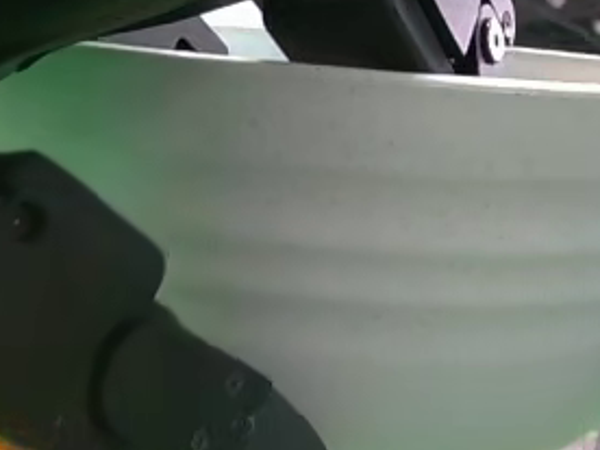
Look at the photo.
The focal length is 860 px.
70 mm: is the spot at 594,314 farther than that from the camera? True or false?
True
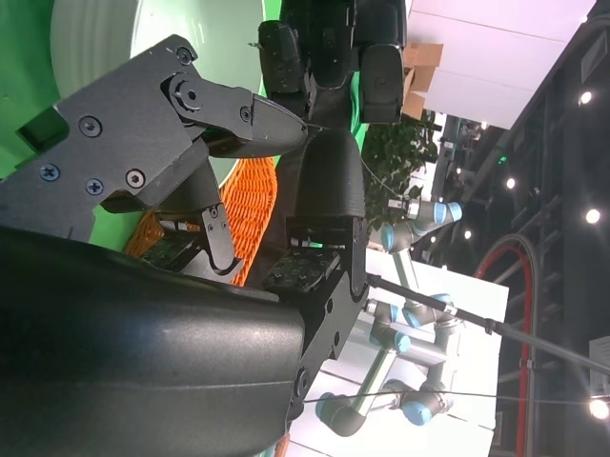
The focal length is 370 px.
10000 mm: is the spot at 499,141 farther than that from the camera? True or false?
False
